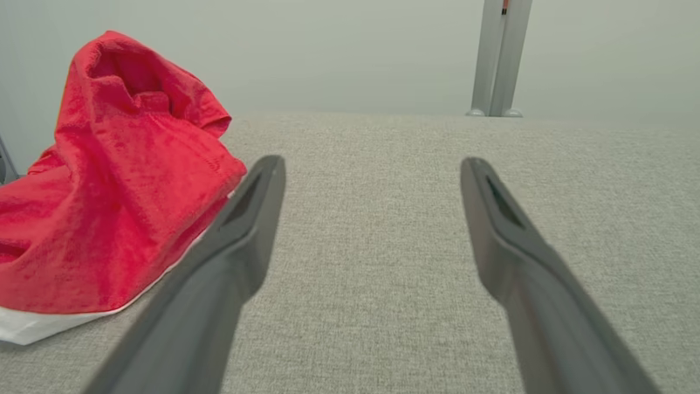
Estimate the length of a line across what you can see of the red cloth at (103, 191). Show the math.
True size ≈ 18.5 cm
Opposite edges: (18, 309), (189, 74)
Size in pixels = √((189 - 18)² + (309 - 74)²) = 291 px
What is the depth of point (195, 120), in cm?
33.8
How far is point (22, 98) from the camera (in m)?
0.826
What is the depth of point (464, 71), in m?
0.767
